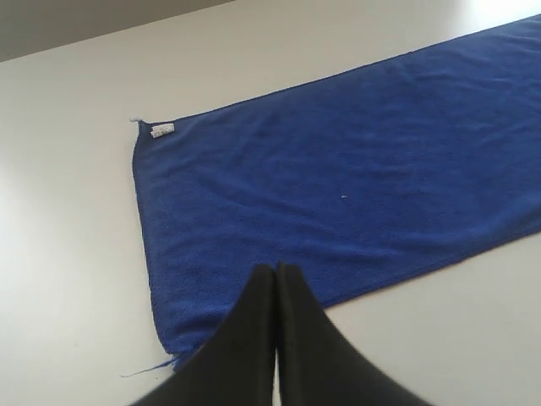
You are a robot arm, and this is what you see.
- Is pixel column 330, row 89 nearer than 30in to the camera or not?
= yes
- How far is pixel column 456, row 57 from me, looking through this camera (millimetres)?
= 515
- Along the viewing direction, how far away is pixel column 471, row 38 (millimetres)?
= 541
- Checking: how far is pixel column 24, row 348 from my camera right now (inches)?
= 13.5
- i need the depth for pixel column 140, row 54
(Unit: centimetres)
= 65.0
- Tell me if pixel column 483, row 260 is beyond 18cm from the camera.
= yes
